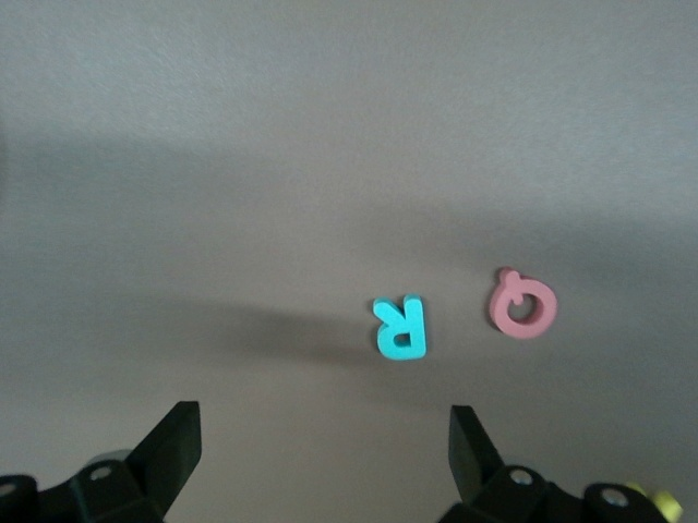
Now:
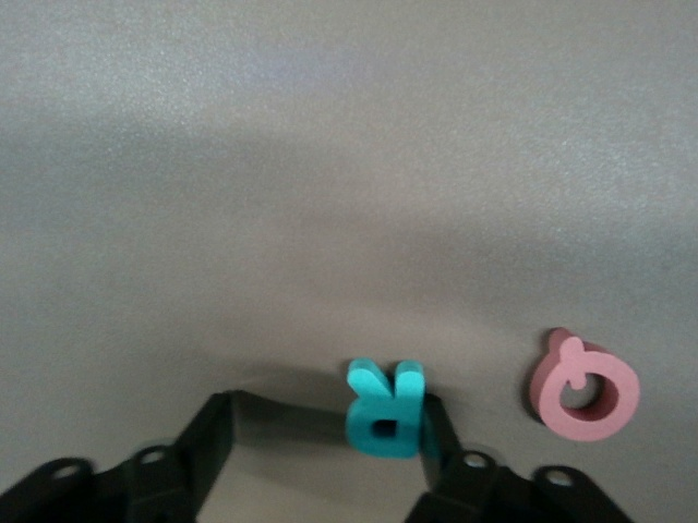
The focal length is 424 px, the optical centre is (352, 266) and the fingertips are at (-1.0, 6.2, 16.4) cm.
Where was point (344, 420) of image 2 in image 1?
[376, 338]
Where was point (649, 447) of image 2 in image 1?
[566, 340]
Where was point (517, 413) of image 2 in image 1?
[482, 324]
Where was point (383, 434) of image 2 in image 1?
[402, 343]
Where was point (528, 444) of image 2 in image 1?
[490, 344]
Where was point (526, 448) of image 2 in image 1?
[489, 347]
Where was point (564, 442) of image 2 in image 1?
[513, 342]
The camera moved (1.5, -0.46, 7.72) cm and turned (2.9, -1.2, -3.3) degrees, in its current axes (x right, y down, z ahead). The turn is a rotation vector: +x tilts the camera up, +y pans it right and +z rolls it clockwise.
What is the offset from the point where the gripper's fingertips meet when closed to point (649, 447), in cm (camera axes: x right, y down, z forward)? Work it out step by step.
Same point in image 1: (566, 340)
Lens distortion: small
Corrected for the turn = (566, 340) rotated by (-2.9, 1.2, 3.3) degrees = (574, 376)
Shift in x = 574 − 649 = -75 px
Pixels from centre = 574 − 352 = 222 px
Depth = (focal length × move right − pixels from centre × move ahead) ÷ shift = (424 × 1.5 − 222 × 7.72) ÷ (-75) = (636 − 1713.84) ÷ (-75) = -1077.84 ÷ (-75) = 14.4 cm
Right of the camera = (x − centre x) × depth ÷ focal length = (649 − 352) × 14.4 ÷ 424 = 10.1 cm
Down from the camera = (y − centre y) × depth ÷ focal length = (447 − 266) × 14.4 ÷ 424 = 6.1 cm
Offset = (right, down, depth) − fingertips = (10.1, 6.1, 14.4) − (-1.0, 6.2, 16.4) = (11.1, -0.1, -2.0) cm
Is that point where the fingertips would close? no
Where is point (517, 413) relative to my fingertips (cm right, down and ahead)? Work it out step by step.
Same point in image 1: (482, 324)
Lens distortion: small
Corrected for the turn = (482, 324) rotated by (-2.9, 1.2, 3.3) degrees = (489, 354)
Shift in y = 354 − 413 = -59 px
Pixels from centre = 354 − 266 = 88 px
Depth = (focal length × move down − pixels from centre × move ahead) ÷ shift = (424 × (-0.46) − 88 × 7.72) ÷ (-59) = (-195.04 − 679.36) ÷ (-59) = -874.4 ÷ (-59) = 14.8 cm
Right of the camera = (x − centre x) × depth ÷ focal length = (517 − 352) × 14.8 ÷ 424 = 5.8 cm
Down from the camera = (y − centre y) × depth ÷ focal length = (413 − 266) × 14.8 ÷ 424 = 5.1 cm
Offset = (right, down, depth) − fingertips = (5.8, 5.1, 14.8) − (-1.0, 6.2, 16.4) = (6.8, -1.1, -1.6) cm
Is that point where the fingertips would close? no
